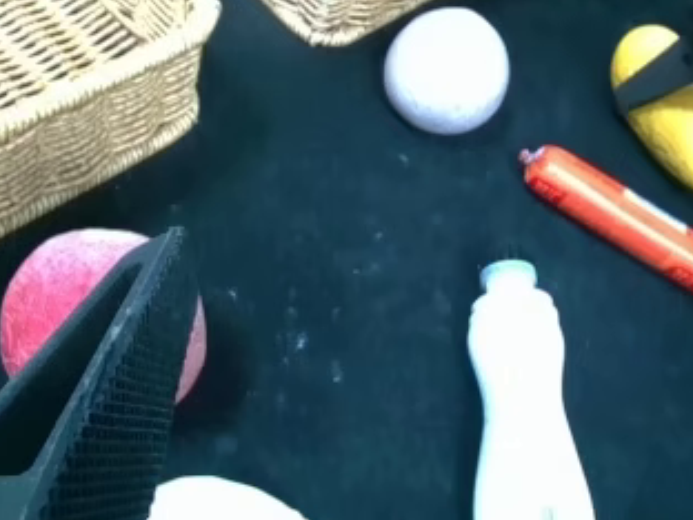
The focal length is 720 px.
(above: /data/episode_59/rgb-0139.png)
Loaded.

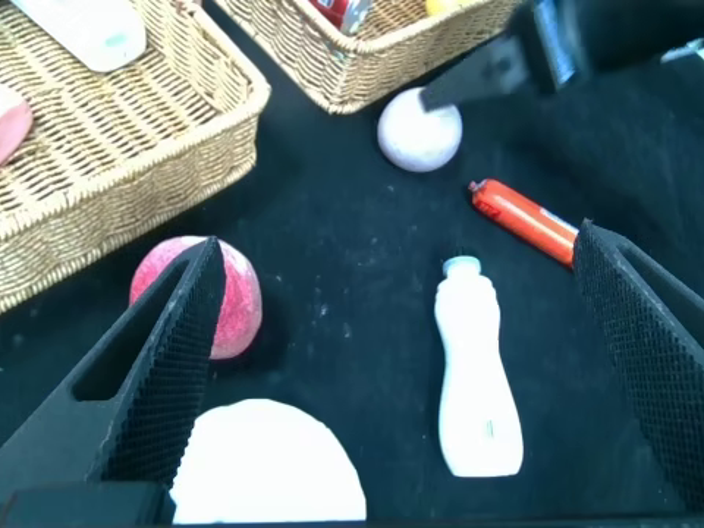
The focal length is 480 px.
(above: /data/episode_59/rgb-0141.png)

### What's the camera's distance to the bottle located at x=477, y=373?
28.1 centimeters, roughly.

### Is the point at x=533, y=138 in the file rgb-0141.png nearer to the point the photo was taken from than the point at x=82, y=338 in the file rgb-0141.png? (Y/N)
N

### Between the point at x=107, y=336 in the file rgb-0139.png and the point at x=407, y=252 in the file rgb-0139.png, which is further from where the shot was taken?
Looks like the point at x=407, y=252 in the file rgb-0139.png.

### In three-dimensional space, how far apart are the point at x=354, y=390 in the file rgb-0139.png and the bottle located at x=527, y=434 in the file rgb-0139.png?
Around 7.4 centimeters.

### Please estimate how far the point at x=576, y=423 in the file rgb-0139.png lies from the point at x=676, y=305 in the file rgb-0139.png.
roughly 10.2 centimeters

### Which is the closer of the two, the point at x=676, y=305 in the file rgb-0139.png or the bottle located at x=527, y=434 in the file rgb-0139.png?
The bottle located at x=527, y=434 in the file rgb-0139.png is in front.

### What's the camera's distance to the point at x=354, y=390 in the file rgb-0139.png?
Approximately 30.4 centimeters.

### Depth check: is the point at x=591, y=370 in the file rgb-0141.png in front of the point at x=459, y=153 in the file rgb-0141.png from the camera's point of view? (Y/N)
Y

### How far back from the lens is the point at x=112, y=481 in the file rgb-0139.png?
Approximately 9.2 centimeters.

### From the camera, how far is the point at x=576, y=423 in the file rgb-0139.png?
Looks like 32.5 centimeters.

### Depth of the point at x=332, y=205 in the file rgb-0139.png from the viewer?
The point at x=332, y=205 in the file rgb-0139.png sits about 34.7 centimeters away.

